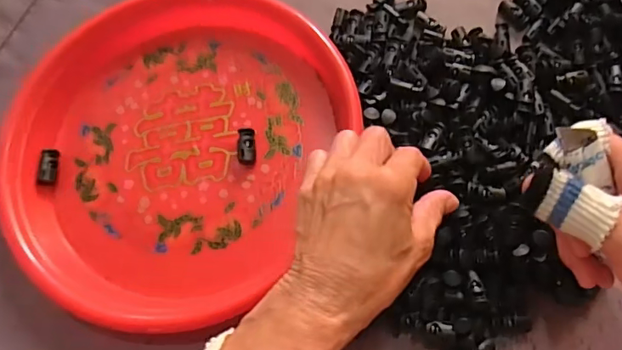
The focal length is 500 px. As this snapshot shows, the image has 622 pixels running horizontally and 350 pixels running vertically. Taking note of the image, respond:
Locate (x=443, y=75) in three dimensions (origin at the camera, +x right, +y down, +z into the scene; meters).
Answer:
(0.102, -0.076, 0.364)

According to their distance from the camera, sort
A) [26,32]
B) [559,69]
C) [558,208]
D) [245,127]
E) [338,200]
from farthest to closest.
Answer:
[26,32] → [245,127] → [559,69] → [338,200] → [558,208]

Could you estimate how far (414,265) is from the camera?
0.268 metres

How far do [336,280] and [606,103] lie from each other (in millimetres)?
243

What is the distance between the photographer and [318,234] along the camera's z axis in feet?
0.890

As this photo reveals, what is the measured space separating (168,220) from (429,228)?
0.202 meters

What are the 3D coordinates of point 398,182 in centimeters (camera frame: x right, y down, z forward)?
(4.8, 0.4, 26.2)

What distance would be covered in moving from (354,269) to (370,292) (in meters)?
0.014

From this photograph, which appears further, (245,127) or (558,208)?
(245,127)

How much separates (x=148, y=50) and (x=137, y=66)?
1.6 centimetres

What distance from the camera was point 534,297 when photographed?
1.062 ft

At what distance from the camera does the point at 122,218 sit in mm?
399

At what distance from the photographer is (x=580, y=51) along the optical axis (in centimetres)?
34.9

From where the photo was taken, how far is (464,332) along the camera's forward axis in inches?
12.35

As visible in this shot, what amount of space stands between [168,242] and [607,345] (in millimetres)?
318

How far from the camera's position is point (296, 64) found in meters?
0.407

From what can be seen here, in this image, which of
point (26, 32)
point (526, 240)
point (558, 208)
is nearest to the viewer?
point (558, 208)

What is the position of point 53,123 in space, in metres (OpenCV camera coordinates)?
(-0.193, -0.041, 0.421)

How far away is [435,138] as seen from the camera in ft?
1.115

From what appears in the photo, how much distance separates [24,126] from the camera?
0.409 meters

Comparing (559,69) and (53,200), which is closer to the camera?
(559,69)

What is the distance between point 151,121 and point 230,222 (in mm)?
107

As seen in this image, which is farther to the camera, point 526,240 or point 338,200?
point 526,240
